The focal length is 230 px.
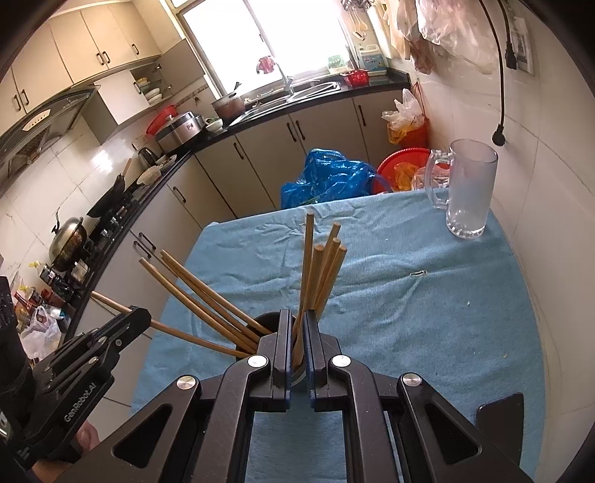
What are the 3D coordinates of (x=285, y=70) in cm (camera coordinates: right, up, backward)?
(-6.2, 143.1, -132.6)

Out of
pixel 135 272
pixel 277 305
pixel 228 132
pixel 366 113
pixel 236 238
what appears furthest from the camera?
pixel 228 132

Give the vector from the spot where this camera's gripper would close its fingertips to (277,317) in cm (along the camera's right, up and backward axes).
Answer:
(-1.8, -2.9, -10.9)

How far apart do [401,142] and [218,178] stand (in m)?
1.234

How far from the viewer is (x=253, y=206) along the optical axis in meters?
1.710

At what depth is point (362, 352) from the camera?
272 mm

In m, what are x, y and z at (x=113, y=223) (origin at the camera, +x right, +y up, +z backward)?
(-0.950, 0.178, -0.925)

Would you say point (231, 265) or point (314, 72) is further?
point (314, 72)

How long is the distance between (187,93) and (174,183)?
0.978 m

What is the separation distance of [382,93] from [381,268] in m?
1.112

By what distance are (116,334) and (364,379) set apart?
164 mm

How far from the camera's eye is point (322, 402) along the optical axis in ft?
0.212

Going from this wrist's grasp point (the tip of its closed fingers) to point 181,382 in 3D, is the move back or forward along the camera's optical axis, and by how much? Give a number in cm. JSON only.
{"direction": "back", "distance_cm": 6.6}

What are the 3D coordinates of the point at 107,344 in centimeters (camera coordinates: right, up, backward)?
(-12.7, -6.0, -10.8)

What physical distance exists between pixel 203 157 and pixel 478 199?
5.164 ft

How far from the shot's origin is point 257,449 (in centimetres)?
22.3

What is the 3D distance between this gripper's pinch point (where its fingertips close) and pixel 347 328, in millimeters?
198

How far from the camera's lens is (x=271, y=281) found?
1.331 feet

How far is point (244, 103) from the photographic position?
1.512 meters

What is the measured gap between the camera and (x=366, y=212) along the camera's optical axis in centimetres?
43.2

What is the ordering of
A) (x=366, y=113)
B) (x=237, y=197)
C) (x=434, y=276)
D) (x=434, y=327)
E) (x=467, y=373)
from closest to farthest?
(x=467, y=373)
(x=434, y=327)
(x=434, y=276)
(x=366, y=113)
(x=237, y=197)

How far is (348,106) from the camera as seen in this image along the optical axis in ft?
3.351

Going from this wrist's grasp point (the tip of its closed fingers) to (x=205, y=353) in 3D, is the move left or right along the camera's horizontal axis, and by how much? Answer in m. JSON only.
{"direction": "left", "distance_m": 0.154}

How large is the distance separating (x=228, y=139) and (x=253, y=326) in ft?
4.523

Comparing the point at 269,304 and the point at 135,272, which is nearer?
the point at 269,304

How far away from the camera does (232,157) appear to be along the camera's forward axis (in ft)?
4.543

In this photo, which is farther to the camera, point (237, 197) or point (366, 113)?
point (237, 197)
